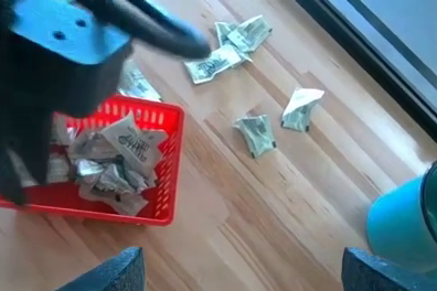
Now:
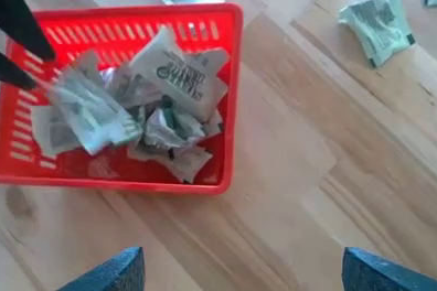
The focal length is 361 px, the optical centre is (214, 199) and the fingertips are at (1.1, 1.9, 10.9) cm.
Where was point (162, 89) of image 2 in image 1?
[120, 151]
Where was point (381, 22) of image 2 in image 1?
[258, 131]
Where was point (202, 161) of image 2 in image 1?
[141, 205]
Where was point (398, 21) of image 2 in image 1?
[268, 133]
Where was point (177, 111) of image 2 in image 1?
[127, 168]
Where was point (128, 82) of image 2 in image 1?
[86, 140]
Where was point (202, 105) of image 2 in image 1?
[145, 166]
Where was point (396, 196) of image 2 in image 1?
[265, 238]
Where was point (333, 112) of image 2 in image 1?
[229, 182]
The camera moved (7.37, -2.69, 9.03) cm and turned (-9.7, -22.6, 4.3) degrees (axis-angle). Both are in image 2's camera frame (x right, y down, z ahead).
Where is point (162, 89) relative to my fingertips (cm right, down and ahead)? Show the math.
Match in image 1: (120, 151)
Lens distortion: small
With the camera's turn undone = (120, 151) rotated by (9.7, 22.6, -4.3) degrees = (258, 90)
Disparity in x = 258 - 162 = 96 px
Pixels from centre = 258 - 214 = 44 px
Depth = (focal length × move right - pixels from centre × move ahead) / disparity = (361 × 7.37 - 44 × 9.03) / 96 = (2660.57 - 397.32) / 96 = 2263.25 / 96 = 23.6 cm
Right of the camera = (x - centre x) × depth / focal length = (162 - 214) × 23.6 / 361 = -3.4 cm
Down from the camera = (y - centre y) × depth / focal length = (89 - 199) × 23.6 / 361 = -7.2 cm
Offset = (right, down, depth) - fingertips = (-3.4, -7.2, 23.6) - (1.1, 1.9, 10.9) = (-4.5, -9.1, 12.7) cm
If I closed now, would that point be between the fingertips? no
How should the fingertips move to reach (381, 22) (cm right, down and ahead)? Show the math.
Match in image 1: (258, 131)
Lens distortion: small
With the camera's turn undone = (258, 131) rotated by (9.7, 22.6, -4.3) degrees = (417, 39)
Disparity in x = 417 - 381 = 36 px
Pixels from centre = 417 - 214 = 203 px
Depth = (focal length × move right - pixels from centre × move ahead) / disparity = (361 × 7.37 - 203 × 9.03) / 36 = (2660.57 - 1833.09) / 36 = 827.48 / 36 = 23.0 cm
Right of the camera ≈ 10.8 cm
Down from the camera ≈ -11.5 cm
Offset = (right, down, depth) - fingertips = (10.8, -11.5, 23.0) - (1.1, 1.9, 10.9) = (9.7, -13.4, 12.1) cm
If I closed now, would that point be between the fingertips? no
